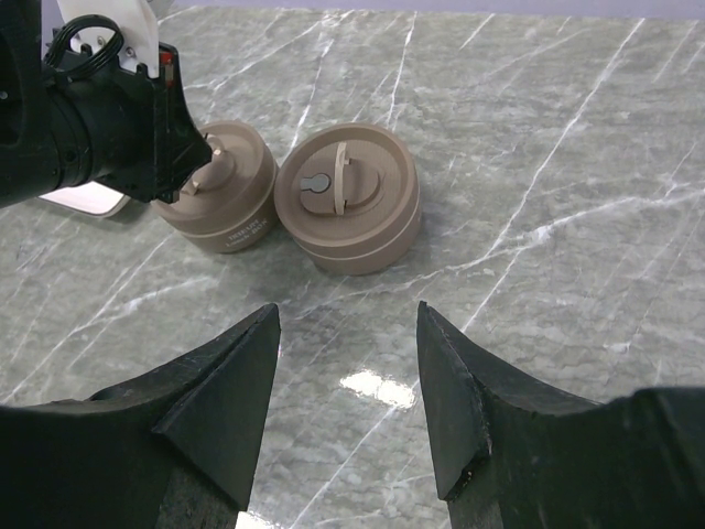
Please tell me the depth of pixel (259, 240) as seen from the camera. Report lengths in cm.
41.9 cm
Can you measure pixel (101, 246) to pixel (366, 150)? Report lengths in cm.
31.5 cm
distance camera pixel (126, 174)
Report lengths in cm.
28.3 cm
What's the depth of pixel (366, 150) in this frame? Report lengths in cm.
35.8 cm
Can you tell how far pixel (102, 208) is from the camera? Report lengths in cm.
45.2 cm
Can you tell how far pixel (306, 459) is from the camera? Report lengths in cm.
31.9 cm
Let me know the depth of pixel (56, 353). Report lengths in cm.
41.6 cm
